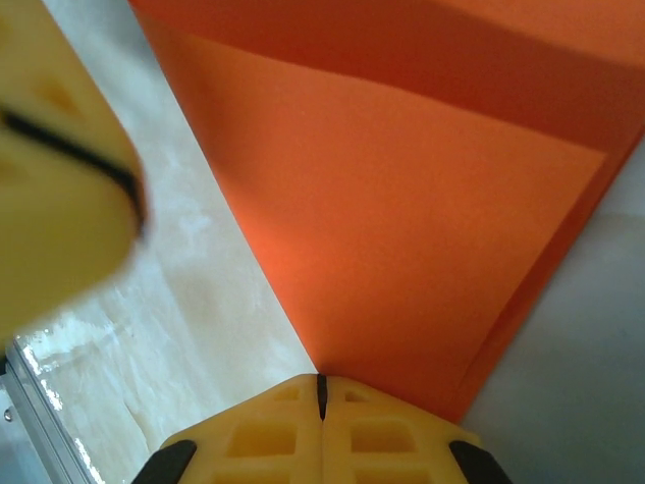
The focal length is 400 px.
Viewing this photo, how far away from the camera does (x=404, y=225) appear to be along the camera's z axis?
0.237 feet

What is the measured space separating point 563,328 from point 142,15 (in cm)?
12.7

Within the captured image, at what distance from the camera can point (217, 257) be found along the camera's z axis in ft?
0.367

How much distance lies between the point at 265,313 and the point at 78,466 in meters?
0.210

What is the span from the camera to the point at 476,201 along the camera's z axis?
6.4 centimetres

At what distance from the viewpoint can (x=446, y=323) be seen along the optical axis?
0.234 ft

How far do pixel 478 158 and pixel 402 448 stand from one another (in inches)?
2.02

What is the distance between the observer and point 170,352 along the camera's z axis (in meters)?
0.138

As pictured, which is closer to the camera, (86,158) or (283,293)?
(86,158)

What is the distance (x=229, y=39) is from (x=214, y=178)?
3.4 cm

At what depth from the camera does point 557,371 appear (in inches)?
2.44

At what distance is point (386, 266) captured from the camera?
0.076 metres

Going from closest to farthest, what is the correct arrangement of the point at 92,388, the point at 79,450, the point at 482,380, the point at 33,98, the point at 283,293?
the point at 33,98
the point at 482,380
the point at 283,293
the point at 92,388
the point at 79,450

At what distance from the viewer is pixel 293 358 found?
0.099 meters

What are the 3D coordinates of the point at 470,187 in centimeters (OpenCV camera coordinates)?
(2.3, -0.9, 6.4)

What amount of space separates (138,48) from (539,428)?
138mm

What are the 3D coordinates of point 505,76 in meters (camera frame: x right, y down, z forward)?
(0.026, -0.024, 0.057)

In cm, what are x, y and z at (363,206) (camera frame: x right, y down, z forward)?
(0.8, -0.7, 7.7)

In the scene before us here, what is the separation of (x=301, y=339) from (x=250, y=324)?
0.019 m

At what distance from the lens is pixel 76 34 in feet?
0.464

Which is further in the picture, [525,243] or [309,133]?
[309,133]

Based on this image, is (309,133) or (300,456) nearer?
(300,456)

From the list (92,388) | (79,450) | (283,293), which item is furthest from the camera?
(79,450)
